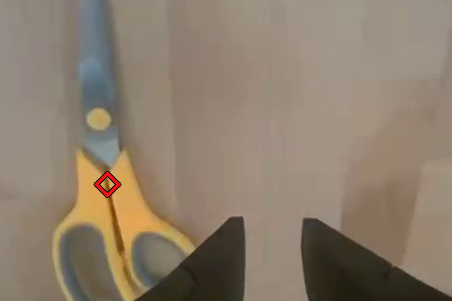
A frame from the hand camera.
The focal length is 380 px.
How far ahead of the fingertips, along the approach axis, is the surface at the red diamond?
0.077 metres.
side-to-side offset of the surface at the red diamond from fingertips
Left by 0.077 metres.
